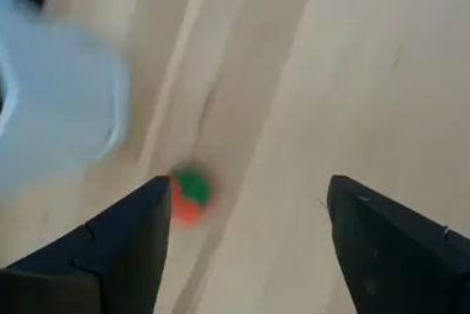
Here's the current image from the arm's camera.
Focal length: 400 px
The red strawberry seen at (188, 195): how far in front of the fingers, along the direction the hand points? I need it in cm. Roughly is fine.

16 centimeters ahead.

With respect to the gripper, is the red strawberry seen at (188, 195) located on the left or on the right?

My answer: left.

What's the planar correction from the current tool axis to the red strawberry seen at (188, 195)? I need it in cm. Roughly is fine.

The gripper should go 2 centimeters to the left and 9 centimeters down.

